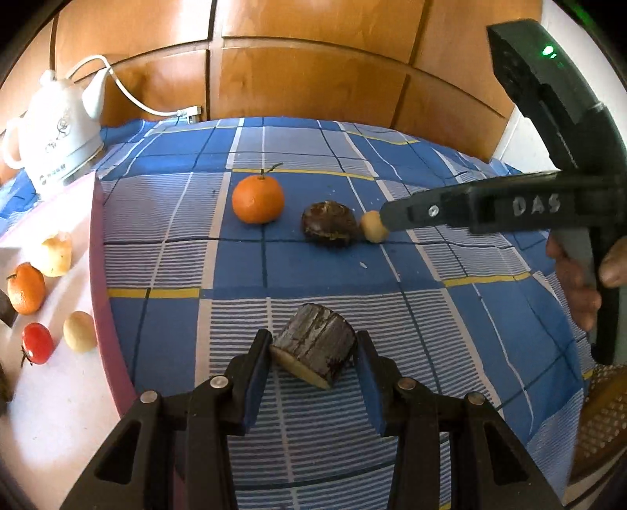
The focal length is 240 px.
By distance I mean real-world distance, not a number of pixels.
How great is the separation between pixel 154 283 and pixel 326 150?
27.0cm

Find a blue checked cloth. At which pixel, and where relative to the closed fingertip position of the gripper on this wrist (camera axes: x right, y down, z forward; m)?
(314,267), offset (0.002, -0.038, 0.036)

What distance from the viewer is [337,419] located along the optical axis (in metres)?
0.103

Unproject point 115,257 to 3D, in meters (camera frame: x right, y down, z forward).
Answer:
(-0.150, -0.012, 0.139)

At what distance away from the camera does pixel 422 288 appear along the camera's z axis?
17.0cm

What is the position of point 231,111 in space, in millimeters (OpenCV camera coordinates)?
(-154, -311, 369)

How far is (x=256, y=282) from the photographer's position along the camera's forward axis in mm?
150

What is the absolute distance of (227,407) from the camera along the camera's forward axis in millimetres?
64

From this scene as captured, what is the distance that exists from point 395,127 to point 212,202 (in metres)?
0.465

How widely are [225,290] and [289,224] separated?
0.258 ft

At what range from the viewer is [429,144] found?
1.450 feet

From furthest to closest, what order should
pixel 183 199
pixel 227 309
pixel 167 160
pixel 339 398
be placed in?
1. pixel 167 160
2. pixel 183 199
3. pixel 227 309
4. pixel 339 398

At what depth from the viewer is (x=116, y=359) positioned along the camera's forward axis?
0.087 m

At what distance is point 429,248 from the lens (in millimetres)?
204

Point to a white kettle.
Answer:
(58, 134)

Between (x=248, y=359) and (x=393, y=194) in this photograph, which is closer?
(x=248, y=359)

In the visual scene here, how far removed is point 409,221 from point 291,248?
8.5 cm

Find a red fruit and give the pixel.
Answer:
(36, 342)

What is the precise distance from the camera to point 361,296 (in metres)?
0.158
